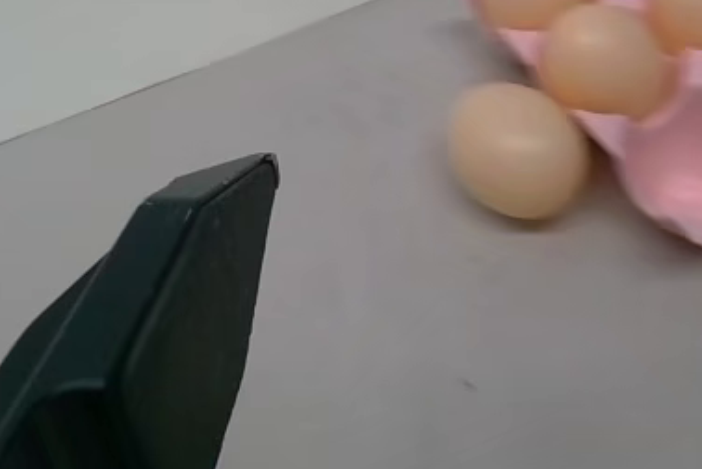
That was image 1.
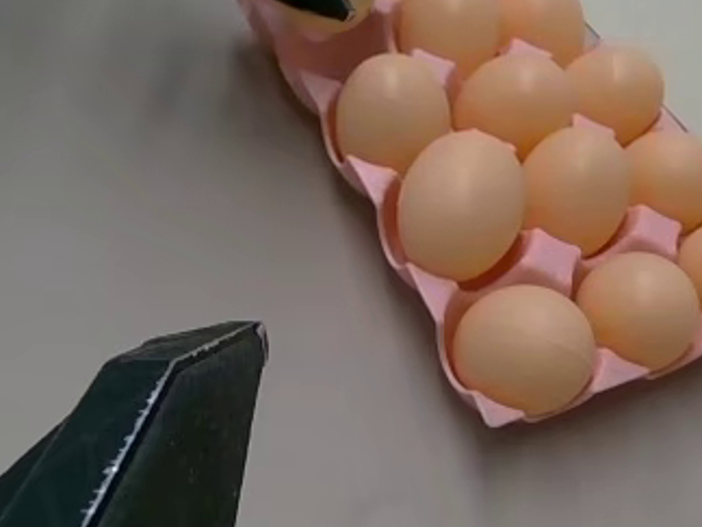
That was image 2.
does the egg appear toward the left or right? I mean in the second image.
right

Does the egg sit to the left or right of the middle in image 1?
right

